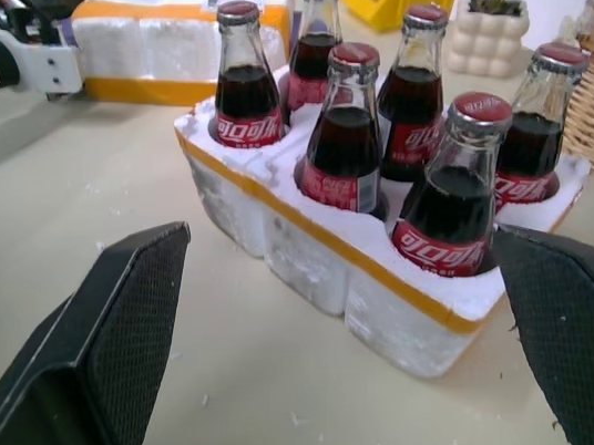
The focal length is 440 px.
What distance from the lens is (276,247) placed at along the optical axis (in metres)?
0.304

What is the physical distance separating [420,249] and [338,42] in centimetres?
19.6

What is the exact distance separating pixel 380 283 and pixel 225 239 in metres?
0.164

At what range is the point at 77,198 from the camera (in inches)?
15.91

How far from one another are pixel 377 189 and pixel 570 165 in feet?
0.445

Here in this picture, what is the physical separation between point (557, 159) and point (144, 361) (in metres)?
0.279

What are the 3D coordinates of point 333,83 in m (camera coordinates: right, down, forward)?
(0.019, -0.075, 0.234)

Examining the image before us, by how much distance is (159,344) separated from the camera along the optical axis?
3.14 inches

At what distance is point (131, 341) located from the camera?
0.068 metres

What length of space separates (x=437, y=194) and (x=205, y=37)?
34.6 centimetres

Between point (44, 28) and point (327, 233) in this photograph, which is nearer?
point (327, 233)

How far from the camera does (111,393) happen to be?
0.061m

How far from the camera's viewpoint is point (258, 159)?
0.930 ft

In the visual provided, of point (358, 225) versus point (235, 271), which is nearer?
point (358, 225)

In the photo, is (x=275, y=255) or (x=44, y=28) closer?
(x=275, y=255)

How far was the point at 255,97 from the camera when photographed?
292mm

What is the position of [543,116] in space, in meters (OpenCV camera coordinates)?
(0.141, -0.061, 0.254)

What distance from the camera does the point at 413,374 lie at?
0.288 metres

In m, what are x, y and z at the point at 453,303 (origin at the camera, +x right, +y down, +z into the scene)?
(0.075, 0.039, 0.214)

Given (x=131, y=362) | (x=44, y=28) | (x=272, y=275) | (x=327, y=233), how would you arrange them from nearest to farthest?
1. (x=131, y=362)
2. (x=327, y=233)
3. (x=272, y=275)
4. (x=44, y=28)

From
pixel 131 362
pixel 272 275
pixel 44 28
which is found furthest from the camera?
pixel 44 28

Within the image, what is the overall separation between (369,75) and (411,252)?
9.6 centimetres

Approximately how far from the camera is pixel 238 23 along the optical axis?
0.861ft
